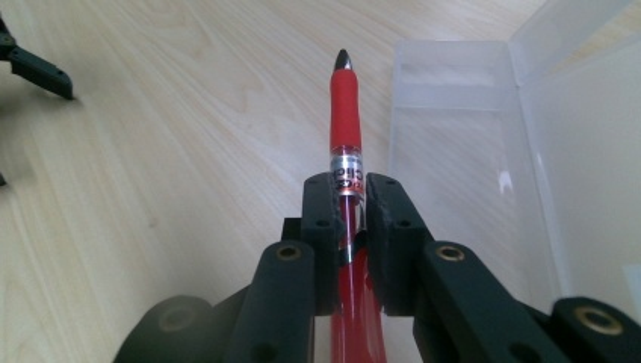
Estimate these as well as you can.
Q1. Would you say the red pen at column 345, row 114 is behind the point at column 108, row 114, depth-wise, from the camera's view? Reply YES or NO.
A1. NO

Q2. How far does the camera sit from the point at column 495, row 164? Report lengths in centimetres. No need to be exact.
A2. around 19 cm

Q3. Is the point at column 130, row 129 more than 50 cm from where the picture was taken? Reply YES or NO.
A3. NO

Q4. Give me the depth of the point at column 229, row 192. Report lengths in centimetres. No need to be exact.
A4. around 20 cm

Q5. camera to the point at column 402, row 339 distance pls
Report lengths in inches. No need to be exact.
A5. around 6 in

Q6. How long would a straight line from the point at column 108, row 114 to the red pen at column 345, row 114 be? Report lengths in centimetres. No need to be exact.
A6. around 21 cm

